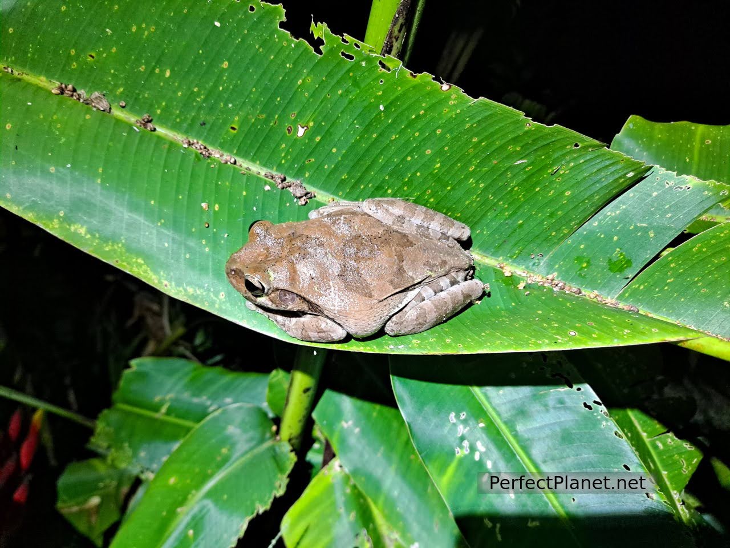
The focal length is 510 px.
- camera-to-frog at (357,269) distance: 5.6 inches
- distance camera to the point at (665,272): 4.7 inches
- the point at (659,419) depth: 5.8 inches
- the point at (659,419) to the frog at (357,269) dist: 3.8 inches
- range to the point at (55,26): 4.4 inches
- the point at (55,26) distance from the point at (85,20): 0.3 inches
